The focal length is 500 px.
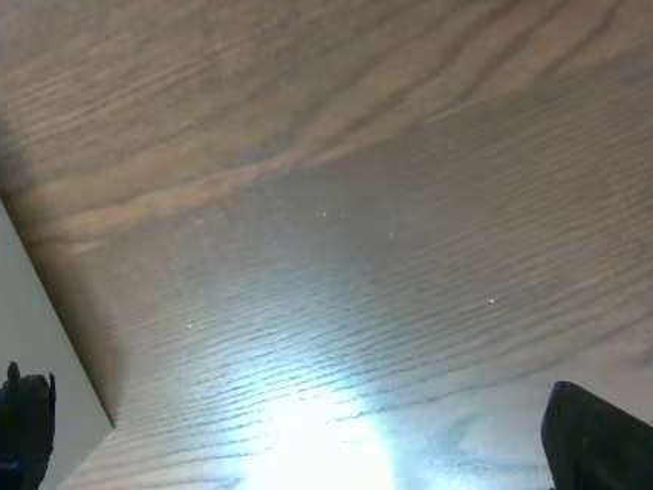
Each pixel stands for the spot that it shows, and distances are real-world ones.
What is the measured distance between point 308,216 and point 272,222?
23 mm

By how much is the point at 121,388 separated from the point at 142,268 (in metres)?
0.09

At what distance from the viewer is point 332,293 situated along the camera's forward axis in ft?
1.03

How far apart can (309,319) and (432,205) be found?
104mm

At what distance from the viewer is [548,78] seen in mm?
288

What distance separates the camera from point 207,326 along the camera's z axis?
0.32 meters

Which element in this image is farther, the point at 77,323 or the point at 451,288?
the point at 77,323

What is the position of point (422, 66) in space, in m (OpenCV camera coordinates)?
(0.056, -0.104, 0.292)

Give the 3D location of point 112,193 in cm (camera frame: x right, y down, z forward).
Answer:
(-14.0, -3.4, 31.7)

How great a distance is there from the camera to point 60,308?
33.0 cm

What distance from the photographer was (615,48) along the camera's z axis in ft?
0.93

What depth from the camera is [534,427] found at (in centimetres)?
31.7

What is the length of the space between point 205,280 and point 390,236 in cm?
12.2

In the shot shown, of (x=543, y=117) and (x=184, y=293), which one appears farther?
(x=184, y=293)

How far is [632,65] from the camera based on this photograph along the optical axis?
0.28 meters

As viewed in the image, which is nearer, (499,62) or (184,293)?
(499,62)

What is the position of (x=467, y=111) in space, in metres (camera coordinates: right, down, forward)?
(0.082, -0.078, 0.293)

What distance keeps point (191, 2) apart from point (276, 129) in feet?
0.31

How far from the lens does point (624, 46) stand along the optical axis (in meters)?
0.28

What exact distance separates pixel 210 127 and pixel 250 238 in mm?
73

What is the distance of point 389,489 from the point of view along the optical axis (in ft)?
1.08
